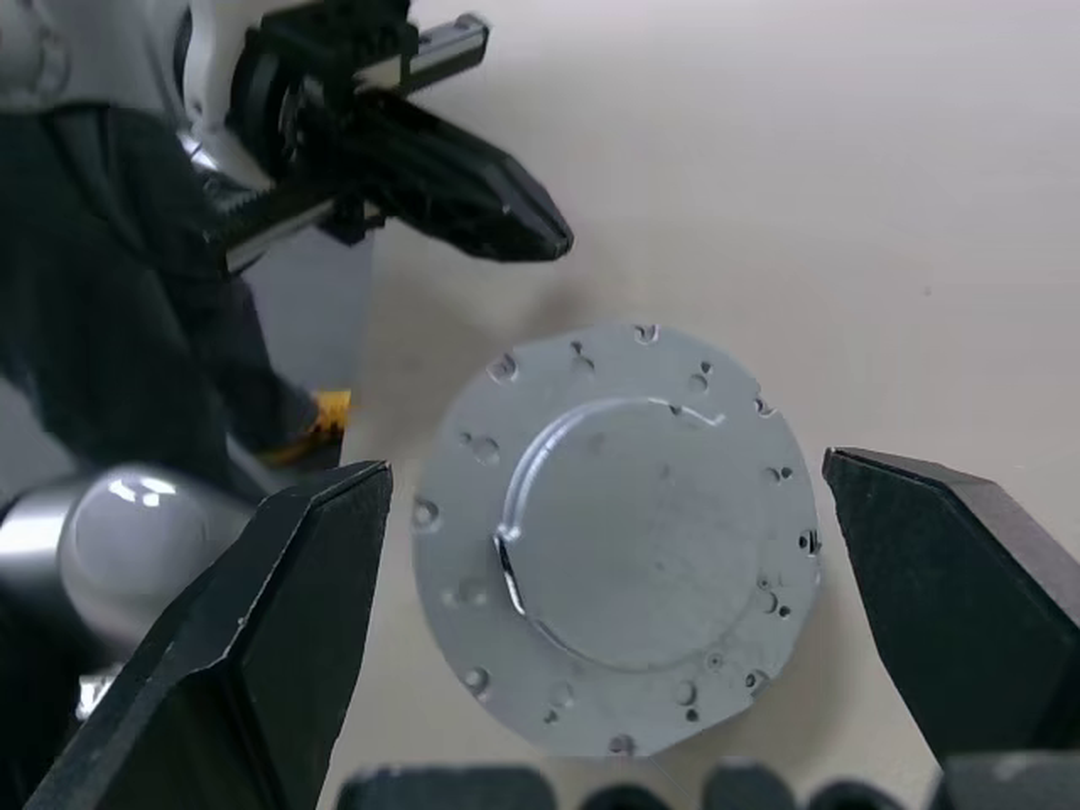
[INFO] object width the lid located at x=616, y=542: 0.079 m
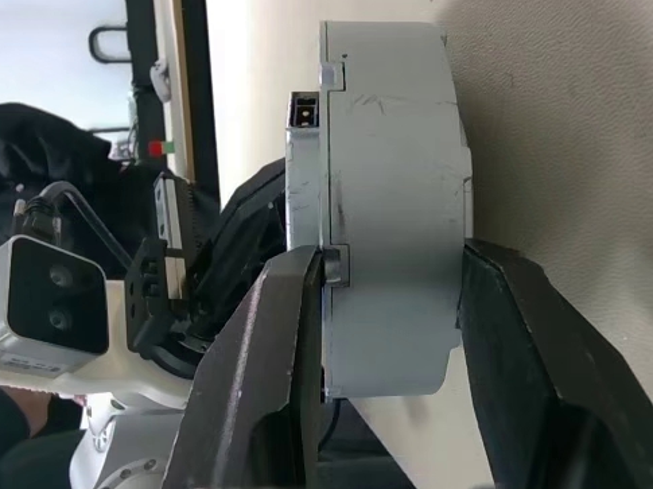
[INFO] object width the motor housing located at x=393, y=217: 0.034 m
